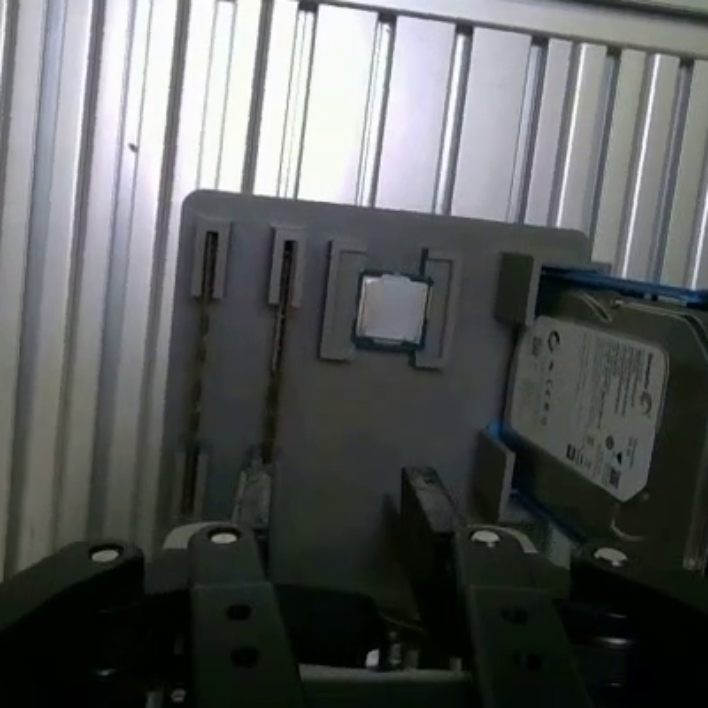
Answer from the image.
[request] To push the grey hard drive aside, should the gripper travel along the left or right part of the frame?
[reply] right
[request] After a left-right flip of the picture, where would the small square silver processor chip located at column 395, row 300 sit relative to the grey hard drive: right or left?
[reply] right
